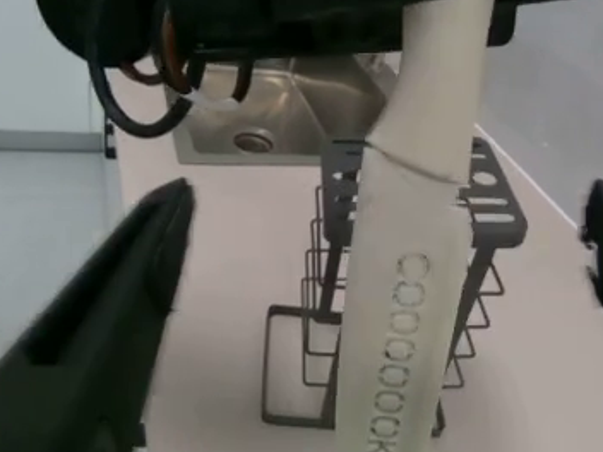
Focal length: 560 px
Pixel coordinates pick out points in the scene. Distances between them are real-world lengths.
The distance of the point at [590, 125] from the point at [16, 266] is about 55.0 inches.
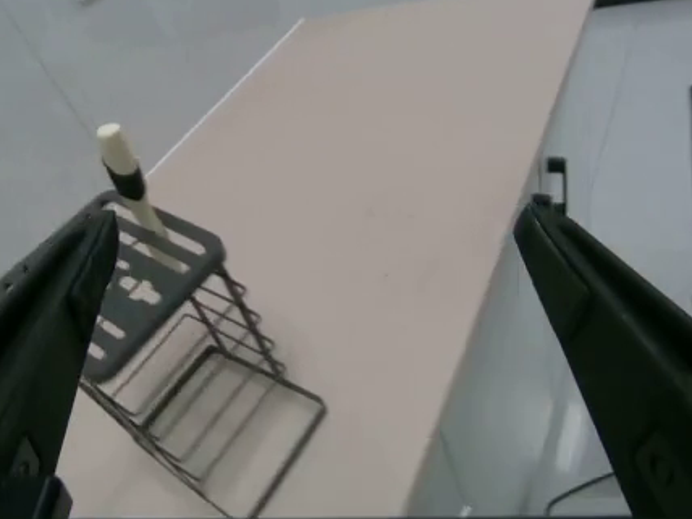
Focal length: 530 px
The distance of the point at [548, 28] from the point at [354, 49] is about 13.9 inches.
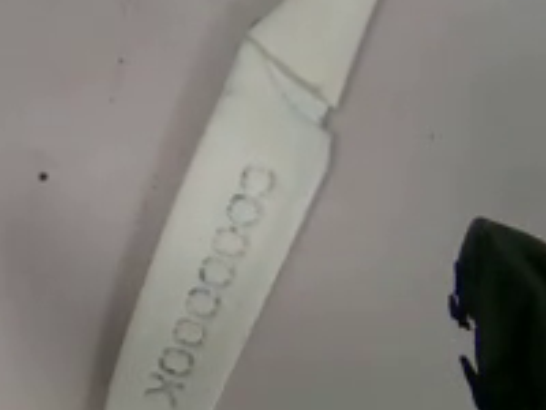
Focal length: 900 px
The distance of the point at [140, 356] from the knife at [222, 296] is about 0.8 inches.
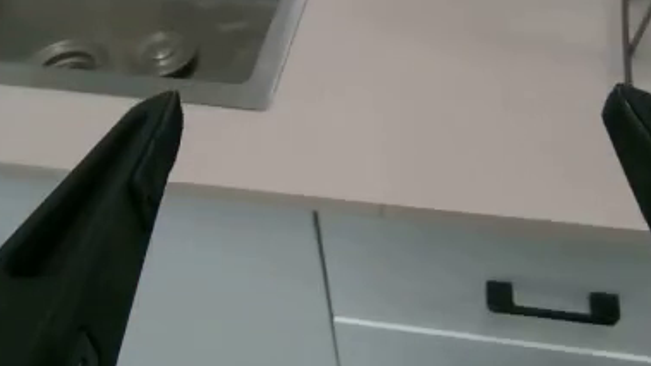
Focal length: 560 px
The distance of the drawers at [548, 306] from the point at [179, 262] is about 11.6 inches.
